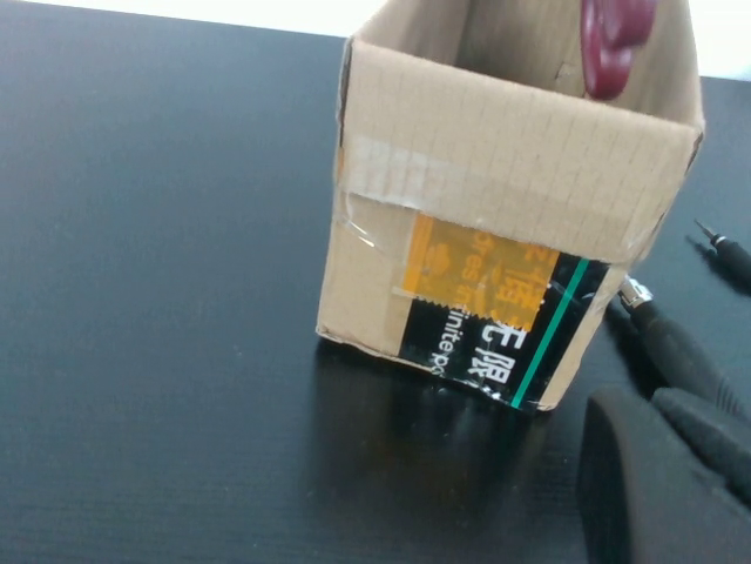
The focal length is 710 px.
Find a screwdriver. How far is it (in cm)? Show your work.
Location: (676, 355)
Edges: (660, 370), (695, 341)
Size in pixels = √((695 − 660)² + (370 − 341)²) = 45 px
Actual size ≈ 1.9 cm
Distance from the camera = focal length × actual size ÷ size in pixels = 710 × 1.9 ÷ 45 = 30.0 cm
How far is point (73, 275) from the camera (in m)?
0.315
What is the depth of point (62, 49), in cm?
47.4
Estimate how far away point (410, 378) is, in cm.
29.2
